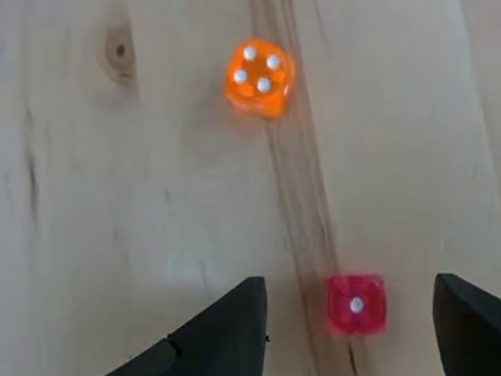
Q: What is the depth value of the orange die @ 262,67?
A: roughly 11.2 cm
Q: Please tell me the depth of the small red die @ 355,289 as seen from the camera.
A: roughly 10.9 cm
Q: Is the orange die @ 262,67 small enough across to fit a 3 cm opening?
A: yes
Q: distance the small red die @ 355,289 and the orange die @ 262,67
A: roughly 5.7 cm
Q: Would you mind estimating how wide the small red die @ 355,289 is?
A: roughly 1.4 cm
